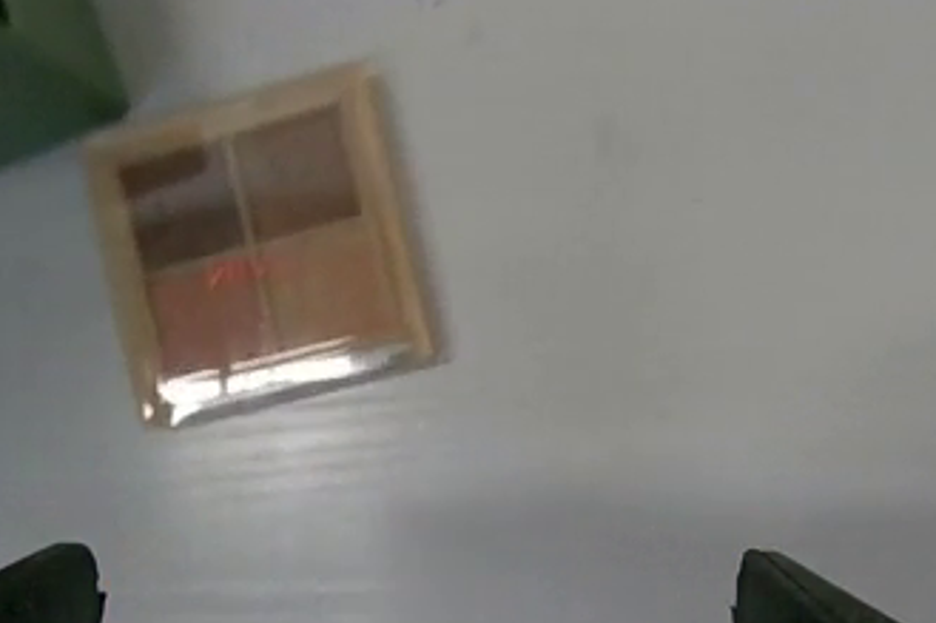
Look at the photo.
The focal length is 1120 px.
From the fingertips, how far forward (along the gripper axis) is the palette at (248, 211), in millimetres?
115
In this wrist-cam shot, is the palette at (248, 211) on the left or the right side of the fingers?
left
